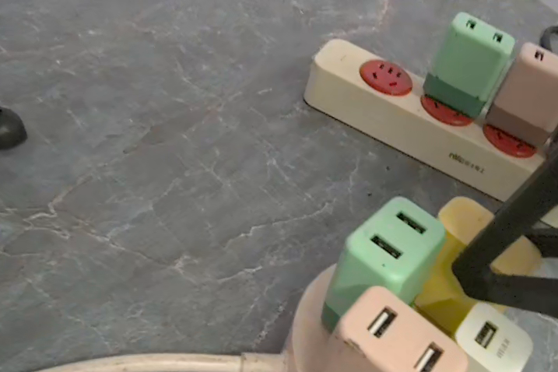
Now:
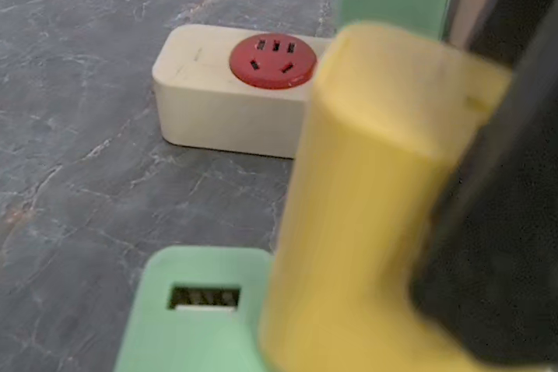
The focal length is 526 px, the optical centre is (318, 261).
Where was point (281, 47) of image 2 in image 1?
[393, 71]
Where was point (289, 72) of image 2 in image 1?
[393, 87]
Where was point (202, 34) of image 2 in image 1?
[348, 48]
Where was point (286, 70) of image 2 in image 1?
[391, 85]
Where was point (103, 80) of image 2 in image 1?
[276, 54]
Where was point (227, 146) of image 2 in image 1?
[341, 118]
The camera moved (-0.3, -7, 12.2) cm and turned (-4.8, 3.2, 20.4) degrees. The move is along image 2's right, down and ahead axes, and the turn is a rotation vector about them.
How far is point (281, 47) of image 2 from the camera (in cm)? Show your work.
In image 1: (393, 71)
Lens distortion: small, but non-square pixels can throw off triangulation
Depth by eye: about 22.3 cm
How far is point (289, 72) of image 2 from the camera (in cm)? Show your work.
In image 1: (393, 87)
Lens distortion: small, but non-square pixels can throw off triangulation
Depth by eye: about 21.3 cm
